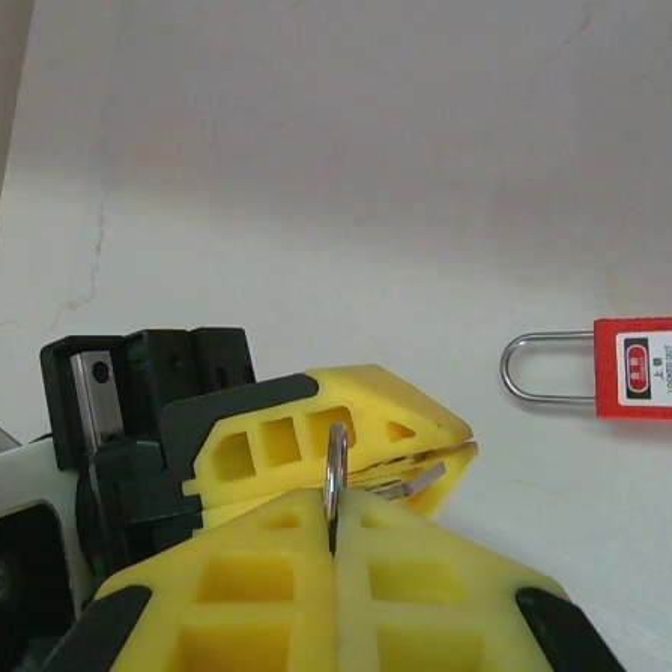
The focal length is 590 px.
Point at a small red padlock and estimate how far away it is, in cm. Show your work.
Pixel: (662, 370)
Opposite edges: (619, 319), (619, 418)
Apparent span = 418 - 319 = 99 px
Real span: about 3.7 cm
Distance from the camera = focal length * real span / apparent span = 590 * 3.7 / 99 = 22.1 cm
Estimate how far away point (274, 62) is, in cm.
37.2
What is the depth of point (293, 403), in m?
0.136
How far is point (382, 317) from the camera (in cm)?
31.0
